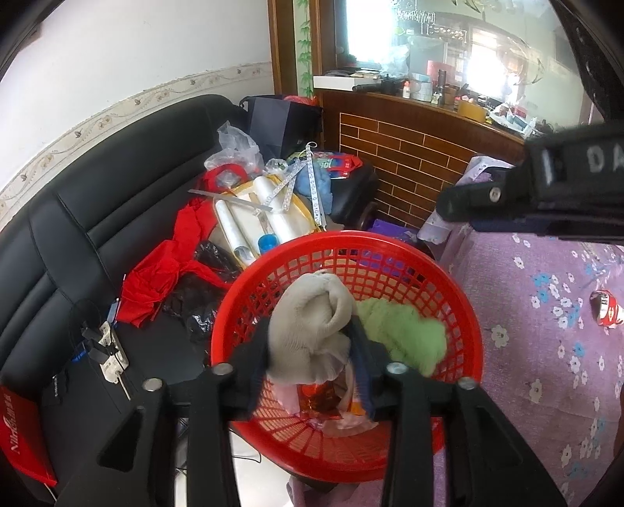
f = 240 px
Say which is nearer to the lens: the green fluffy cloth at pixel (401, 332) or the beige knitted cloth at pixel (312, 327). the beige knitted cloth
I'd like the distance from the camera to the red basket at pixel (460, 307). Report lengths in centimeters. 17.2 cm
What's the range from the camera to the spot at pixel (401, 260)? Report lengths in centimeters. 21.6 cm
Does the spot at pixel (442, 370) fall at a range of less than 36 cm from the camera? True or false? true
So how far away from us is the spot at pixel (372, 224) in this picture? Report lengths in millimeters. 1051 mm
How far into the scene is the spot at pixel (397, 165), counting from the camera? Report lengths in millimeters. 882 mm
